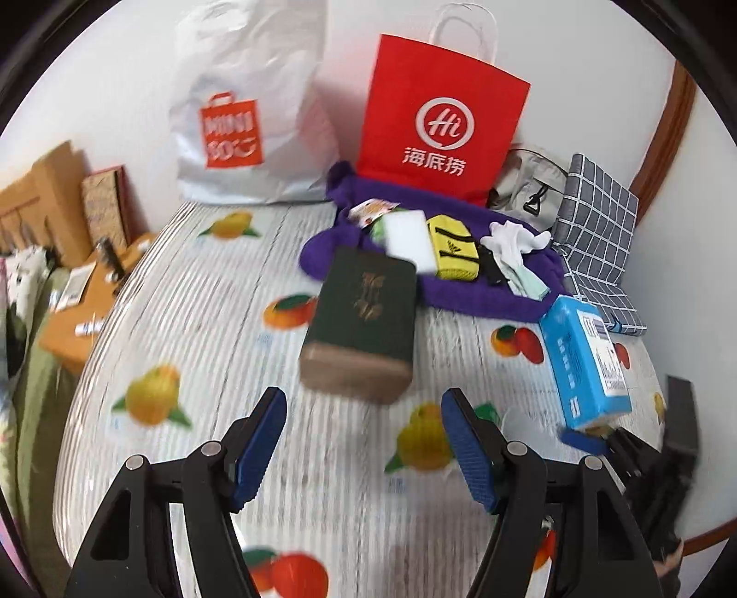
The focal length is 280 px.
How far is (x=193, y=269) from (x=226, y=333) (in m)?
0.107

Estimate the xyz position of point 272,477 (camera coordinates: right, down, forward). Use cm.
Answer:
(-6.9, 11.9, 18.3)

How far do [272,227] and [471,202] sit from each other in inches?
12.61

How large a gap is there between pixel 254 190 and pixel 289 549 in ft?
1.338

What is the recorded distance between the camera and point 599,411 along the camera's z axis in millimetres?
202

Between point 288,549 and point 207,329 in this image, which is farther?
point 207,329

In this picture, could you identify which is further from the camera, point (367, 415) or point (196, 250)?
point (196, 250)

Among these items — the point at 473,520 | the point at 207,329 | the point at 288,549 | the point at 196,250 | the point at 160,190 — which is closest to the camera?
the point at 288,549

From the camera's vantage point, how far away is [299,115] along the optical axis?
10.02 inches

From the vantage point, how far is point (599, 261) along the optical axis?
416 mm

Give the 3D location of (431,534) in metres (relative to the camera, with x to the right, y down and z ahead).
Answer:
(0.053, 0.170, 0.173)

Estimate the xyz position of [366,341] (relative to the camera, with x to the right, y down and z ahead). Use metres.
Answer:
(0.002, 0.015, 0.198)

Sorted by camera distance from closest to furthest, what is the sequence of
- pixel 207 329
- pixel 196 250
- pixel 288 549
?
pixel 288 549, pixel 207 329, pixel 196 250

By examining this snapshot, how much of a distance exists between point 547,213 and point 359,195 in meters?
0.340

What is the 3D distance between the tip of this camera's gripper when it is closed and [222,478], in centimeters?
7.8

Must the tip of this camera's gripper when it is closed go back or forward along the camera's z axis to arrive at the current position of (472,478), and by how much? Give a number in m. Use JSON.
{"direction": "back", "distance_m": 0.056}

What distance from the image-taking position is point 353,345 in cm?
19.4

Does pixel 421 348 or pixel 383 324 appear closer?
pixel 383 324

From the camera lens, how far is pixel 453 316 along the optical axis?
0.311 meters

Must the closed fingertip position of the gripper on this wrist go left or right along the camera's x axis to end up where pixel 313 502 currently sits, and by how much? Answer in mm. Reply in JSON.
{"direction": "left", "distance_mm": 37}

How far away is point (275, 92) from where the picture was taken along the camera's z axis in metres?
0.225

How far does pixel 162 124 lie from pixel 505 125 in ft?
2.083

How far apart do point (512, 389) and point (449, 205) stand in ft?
0.988

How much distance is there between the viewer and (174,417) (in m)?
0.190

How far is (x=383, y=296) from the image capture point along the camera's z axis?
226 mm

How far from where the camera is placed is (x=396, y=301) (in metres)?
0.226

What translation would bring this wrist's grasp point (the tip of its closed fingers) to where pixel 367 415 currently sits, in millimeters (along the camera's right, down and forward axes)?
(3, 45, 99)
